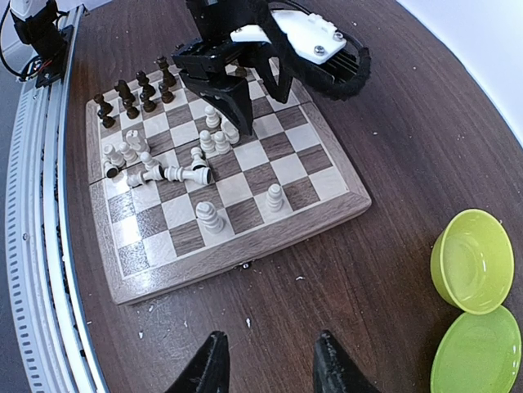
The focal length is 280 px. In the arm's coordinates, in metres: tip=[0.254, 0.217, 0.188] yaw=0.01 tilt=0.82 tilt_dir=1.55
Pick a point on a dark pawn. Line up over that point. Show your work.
Dark pawn: at (169, 79)
Where the gripper would land: (265, 321)
Error right in the picture ≈ -0.122 m
Error up in the picture ≈ 0.284 m
Picture right, in the arm's axes = (cos(yaw), sin(yaw)) = (cos(0.01), sin(0.01)) = (1.000, 0.010)
Picture up, in the arm's axes = (-sin(yaw), cos(yaw)) = (-0.010, 1.000)
Move = error right · picture right + error up · picture up = -0.122 · (1.000, 0.010) + 0.284 · (-0.010, 1.000) = (-0.125, 0.283) m
Target = tip + move = (0.254, 0.217) + (-0.125, 0.283) = (0.129, 0.500) m
Distance to move = √((-0.125)² + 0.283²) = 0.309 m
Lined up before moving (within 0.02 m)? 0.309 ≥ 0.02, so no
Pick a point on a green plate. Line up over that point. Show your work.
Green plate: at (478, 355)
Where the gripper would land: (265, 321)
Error right in the picture ≈ 0.256 m
Error up in the picture ≈ -0.079 m
Picture right, in the arm's axes = (cos(yaw), sin(yaw)) = (cos(0.01), sin(0.01)) = (1.000, 0.010)
Picture up, in the arm's axes = (-sin(yaw), cos(yaw)) = (-0.010, 1.000)
Move = error right · picture right + error up · picture up = 0.256 · (1.000, 0.010) + (-0.079) · (-0.010, 1.000) = (0.257, -0.076) m
Target = tip + move = (0.254, 0.217) + (0.257, -0.076) = (0.511, 0.141) m
Distance to move = √(0.257² + (-0.076)²) = 0.268 m
Lined up before moving (within 0.02 m)? 0.268 ≥ 0.02, so no
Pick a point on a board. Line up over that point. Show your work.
Board: at (157, 250)
Where the gripper would land: (265, 321)
Error right in the picture ≈ -0.106 m
Error up in the picture ≈ 0.068 m
Picture right, in the arm's axes = (cos(yaw), sin(yaw)) = (cos(0.01), sin(0.01)) = (1.000, 0.010)
Picture up, in the arm's axes = (-sin(yaw), cos(yaw)) = (-0.010, 1.000)
Move = error right · picture right + error up · picture up = -0.106 · (1.000, 0.010) + 0.068 · (-0.010, 1.000) = (-0.107, 0.067) m
Target = tip + move = (0.254, 0.217) + (-0.107, 0.067) = (0.147, 0.284) m
Distance to move = √((-0.107)² + 0.067²) = 0.126 m
Lined up before moving (within 0.02 m)? 0.126 ≥ 0.02, so no
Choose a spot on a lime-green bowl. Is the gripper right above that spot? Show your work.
Lime-green bowl: at (472, 255)
Where the gripper would land: (265, 321)
Error right in the picture ≈ 0.249 m
Error up in the picture ≈ 0.048 m
Picture right, in the arm's axes = (cos(yaw), sin(yaw)) = (cos(0.01), sin(0.01)) = (1.000, 0.010)
Picture up, in the arm's axes = (-sin(yaw), cos(yaw)) = (-0.010, 1.000)
Move = error right · picture right + error up · picture up = 0.249 · (1.000, 0.010) + 0.048 · (-0.010, 1.000) = (0.249, 0.050) m
Target = tip + move = (0.254, 0.217) + (0.249, 0.050) = (0.503, 0.267) m
Distance to move = √(0.249² + 0.050²) = 0.254 m
Lined up (within 0.02 m)? 0.254 ≥ 0.02, so no
